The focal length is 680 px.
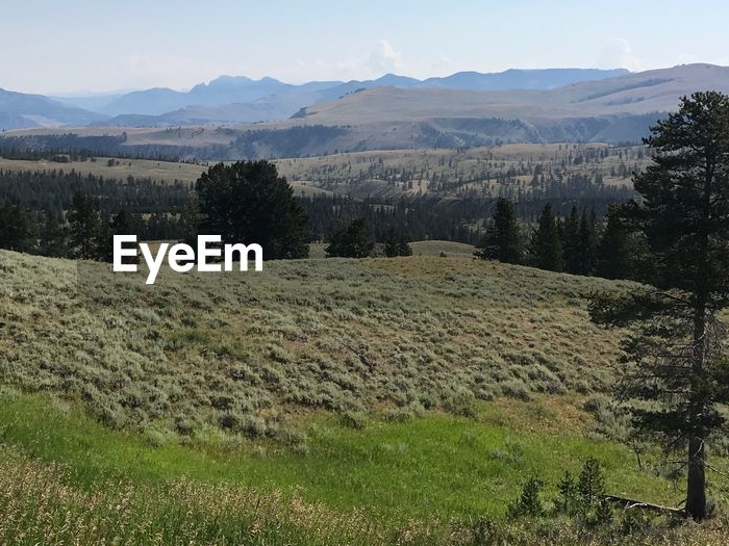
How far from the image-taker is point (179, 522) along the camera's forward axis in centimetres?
691

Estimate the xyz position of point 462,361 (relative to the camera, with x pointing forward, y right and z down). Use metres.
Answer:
(31.95, 4.30, 4.01)

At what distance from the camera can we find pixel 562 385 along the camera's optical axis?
31.5 metres

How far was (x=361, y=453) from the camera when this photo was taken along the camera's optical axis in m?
20.8

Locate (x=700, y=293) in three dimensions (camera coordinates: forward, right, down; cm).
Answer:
(1854, 835, 51)

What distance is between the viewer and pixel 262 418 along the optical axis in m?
21.7

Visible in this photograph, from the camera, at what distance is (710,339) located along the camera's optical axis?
1889 cm

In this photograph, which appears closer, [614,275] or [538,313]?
[538,313]

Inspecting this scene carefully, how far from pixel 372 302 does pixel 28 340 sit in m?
20.3

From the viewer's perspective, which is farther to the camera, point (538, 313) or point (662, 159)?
point (538, 313)

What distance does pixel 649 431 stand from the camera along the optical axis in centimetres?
1956

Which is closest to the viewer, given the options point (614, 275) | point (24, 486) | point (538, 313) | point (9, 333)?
point (24, 486)

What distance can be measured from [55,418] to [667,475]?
1935cm

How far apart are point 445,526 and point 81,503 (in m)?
8.33

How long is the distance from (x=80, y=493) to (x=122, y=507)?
6.29 feet

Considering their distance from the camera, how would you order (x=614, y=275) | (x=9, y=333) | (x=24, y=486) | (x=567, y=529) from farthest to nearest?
1. (x=614, y=275)
2. (x=9, y=333)
3. (x=567, y=529)
4. (x=24, y=486)

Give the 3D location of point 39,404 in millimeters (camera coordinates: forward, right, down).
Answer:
(17358, -8688, 3521)

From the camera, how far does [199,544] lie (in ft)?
20.3

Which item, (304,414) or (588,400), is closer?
(304,414)

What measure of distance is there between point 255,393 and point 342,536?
15.7m

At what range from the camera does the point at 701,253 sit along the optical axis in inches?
726

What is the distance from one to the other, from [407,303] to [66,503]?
33.2 metres

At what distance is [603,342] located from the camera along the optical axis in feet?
126
